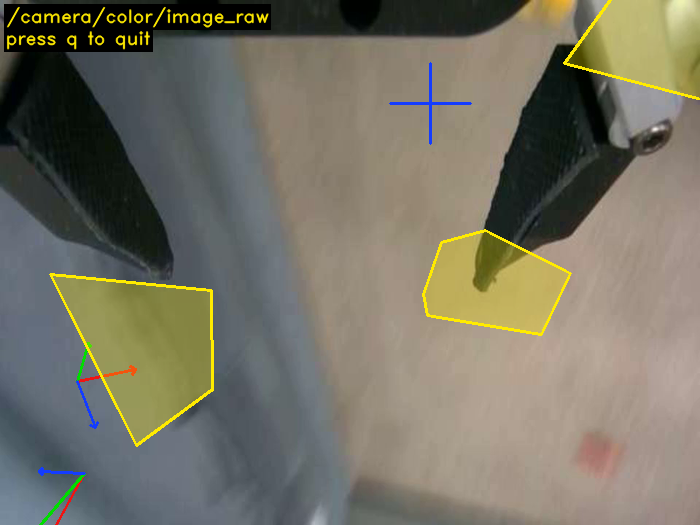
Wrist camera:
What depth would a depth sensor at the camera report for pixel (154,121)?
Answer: 12.5 inches
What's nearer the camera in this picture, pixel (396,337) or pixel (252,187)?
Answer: pixel (252,187)
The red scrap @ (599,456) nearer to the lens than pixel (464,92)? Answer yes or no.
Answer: no
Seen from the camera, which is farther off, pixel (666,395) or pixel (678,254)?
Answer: pixel (666,395)
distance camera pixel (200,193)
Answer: 15.3 inches
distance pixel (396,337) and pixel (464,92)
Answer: 11.6 inches
